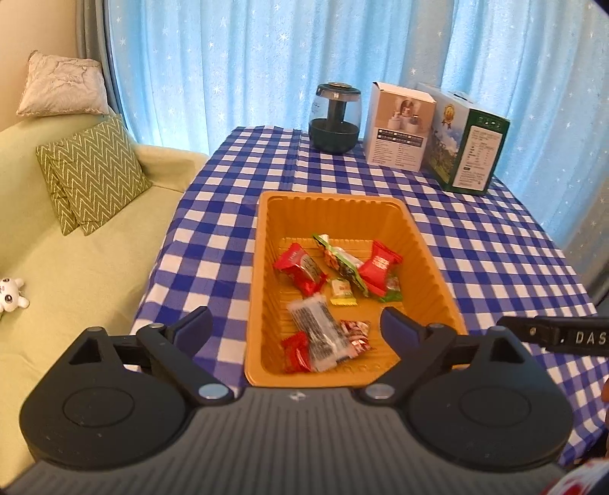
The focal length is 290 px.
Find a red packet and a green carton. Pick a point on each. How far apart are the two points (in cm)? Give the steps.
Red packet: pixel (301, 269), depth: about 32.9 cm
Green carton: pixel (468, 145), depth: about 50.0 cm
Offset in the image plane: about 43.0 cm
Depth offset = 50.0 - 32.9 = 17.1 cm
Straight-line distance = sqrt(offset in the image plane^2 + depth offset^2) = sqrt(43.0^2 + 17.1^2) = 46.3 cm
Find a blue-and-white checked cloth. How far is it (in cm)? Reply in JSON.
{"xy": [495, 248], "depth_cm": 44.6}
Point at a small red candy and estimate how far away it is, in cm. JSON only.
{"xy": [297, 352], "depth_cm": 26.8}
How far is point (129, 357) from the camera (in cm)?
8.0
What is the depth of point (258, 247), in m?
0.314
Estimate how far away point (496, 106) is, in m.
0.653
